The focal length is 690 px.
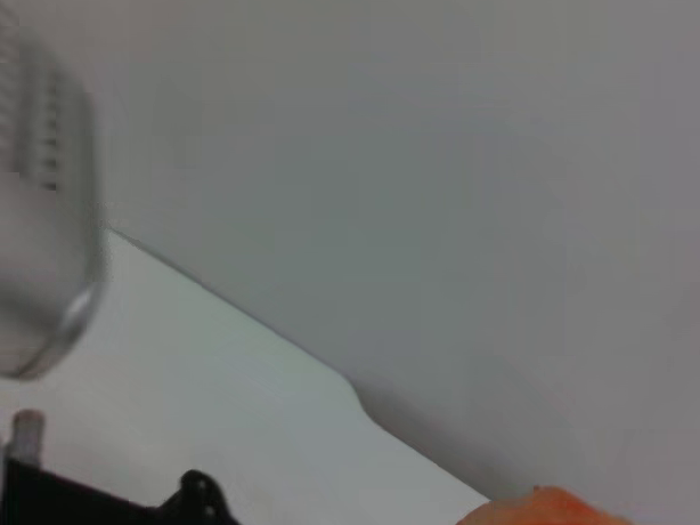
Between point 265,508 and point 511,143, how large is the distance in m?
0.28

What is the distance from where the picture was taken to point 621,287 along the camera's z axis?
389 millimetres

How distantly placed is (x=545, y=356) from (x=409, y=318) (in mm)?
104

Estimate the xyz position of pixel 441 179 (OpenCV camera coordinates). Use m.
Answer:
(0.059, -0.054, 0.446)

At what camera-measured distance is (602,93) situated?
36.8 cm

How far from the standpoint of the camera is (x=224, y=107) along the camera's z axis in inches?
21.75

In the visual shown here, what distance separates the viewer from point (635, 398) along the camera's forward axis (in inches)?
15.92

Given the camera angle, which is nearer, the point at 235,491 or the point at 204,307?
the point at 235,491

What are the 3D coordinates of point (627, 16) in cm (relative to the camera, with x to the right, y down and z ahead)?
(13.9, -12.3, 34.8)

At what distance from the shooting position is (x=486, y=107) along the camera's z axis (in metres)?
0.41

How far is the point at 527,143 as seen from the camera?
402mm

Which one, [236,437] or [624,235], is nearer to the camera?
[624,235]

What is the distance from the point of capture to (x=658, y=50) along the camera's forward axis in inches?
13.42

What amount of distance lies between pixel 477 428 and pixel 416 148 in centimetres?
20.4

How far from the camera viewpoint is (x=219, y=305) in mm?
639

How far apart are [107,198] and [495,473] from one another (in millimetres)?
465

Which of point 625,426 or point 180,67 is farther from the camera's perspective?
point 180,67
